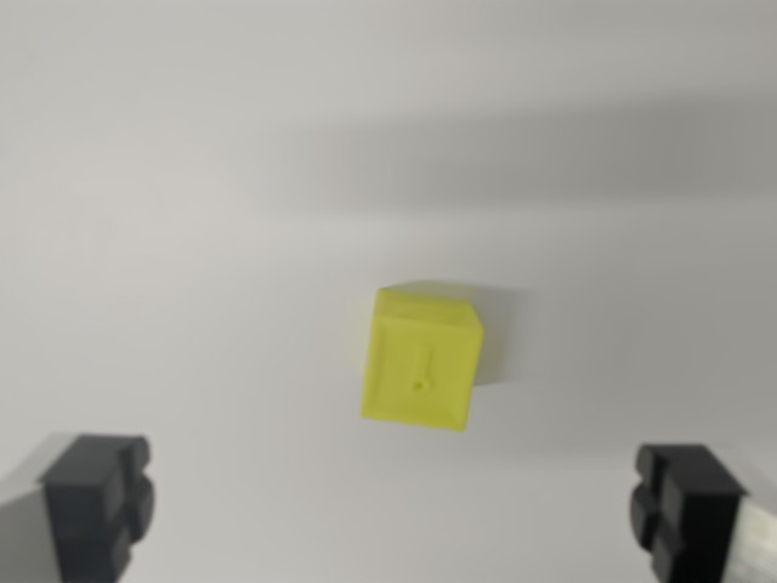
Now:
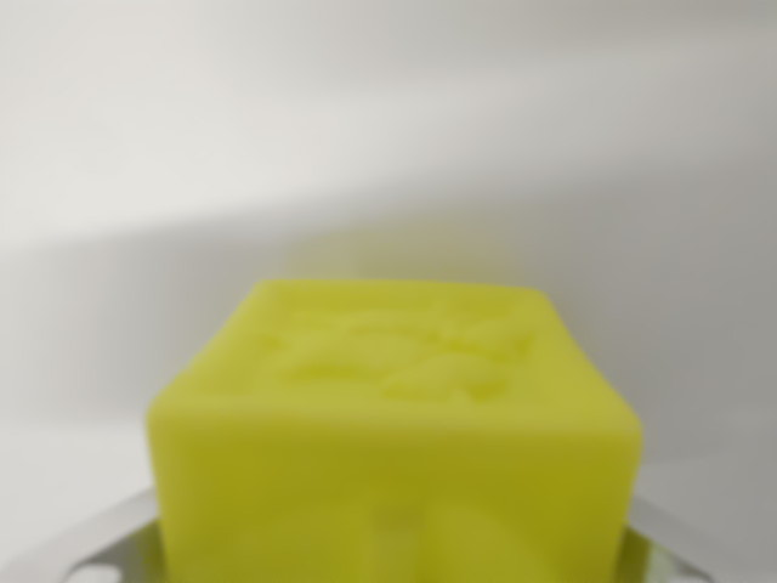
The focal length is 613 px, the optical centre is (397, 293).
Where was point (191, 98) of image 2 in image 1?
[362, 225]
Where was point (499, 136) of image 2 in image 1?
[464, 248]
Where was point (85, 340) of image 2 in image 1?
[305, 304]
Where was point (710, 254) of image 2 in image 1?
[534, 296]
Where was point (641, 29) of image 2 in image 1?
[513, 220]
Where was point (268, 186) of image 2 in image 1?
[383, 256]
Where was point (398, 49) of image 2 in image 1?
[434, 217]
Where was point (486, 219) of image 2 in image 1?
[457, 275]
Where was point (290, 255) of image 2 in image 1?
[386, 281]
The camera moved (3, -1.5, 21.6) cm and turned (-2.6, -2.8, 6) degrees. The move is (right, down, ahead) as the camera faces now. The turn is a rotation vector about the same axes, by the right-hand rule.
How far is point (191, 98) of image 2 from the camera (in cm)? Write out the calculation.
Match in image 1: (362, 225)
Lens distortion: small
Without the rotation = (362, 225) rotated by (2.6, 2.8, -6) degrees = (383, 199)
Shift in x = 383 - 191 = 192 px
Pixels from centre = 383 - 397 = -14 px
Depth = (focal length * move right - pixels from centre * move ahead) / shift = (613 * 3 - (-14) * 21.6) / 192 = (1839 - (-302.4)) / 192 = 2141.4 / 192 = 11.2 cm
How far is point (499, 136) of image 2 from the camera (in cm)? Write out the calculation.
Match in image 1: (464, 248)
Lens distortion: small
Without the rotation = (464, 248) rotated by (2.6, 2.8, -6) degrees = (488, 211)
Shift in y = 211 - 136 = 75 px
Pixels from centre = 211 - 293 = -82 px
Depth = (focal length * move down - pixels from centre * move ahead) / shift = (613 * (-1.5) - (-82) * 21.6) / 75 = (-919.5 - (-1771.2)) / 75 = 851.7 / 75 = 11.4 cm
